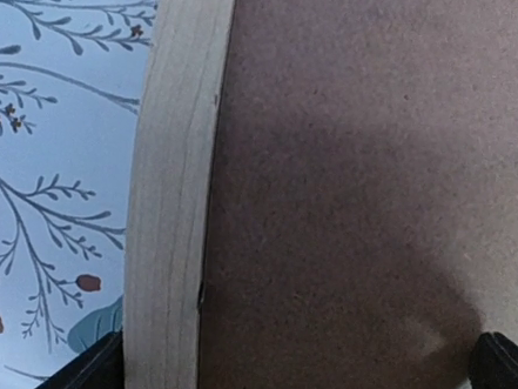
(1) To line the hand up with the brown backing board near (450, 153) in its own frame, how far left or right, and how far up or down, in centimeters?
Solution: right by 3.7 cm, up by 4.6 cm
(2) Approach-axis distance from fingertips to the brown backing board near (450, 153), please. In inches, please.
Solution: about 1.1 in
